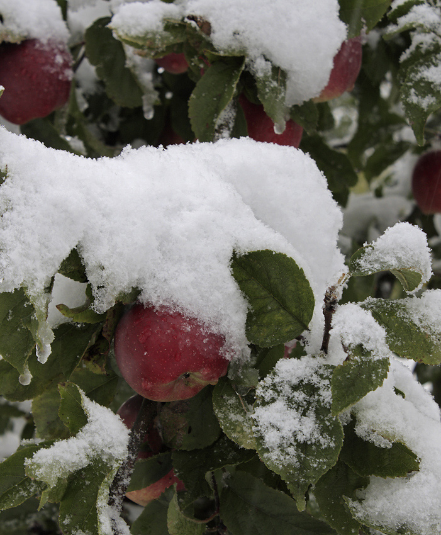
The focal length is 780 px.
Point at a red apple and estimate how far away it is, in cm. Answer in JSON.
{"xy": [167, 353], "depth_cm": 48.2}
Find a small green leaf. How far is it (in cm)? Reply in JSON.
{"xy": [297, 423], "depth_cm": 45.9}
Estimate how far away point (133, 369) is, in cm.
49.6
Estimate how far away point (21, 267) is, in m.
0.446
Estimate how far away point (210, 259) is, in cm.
47.8
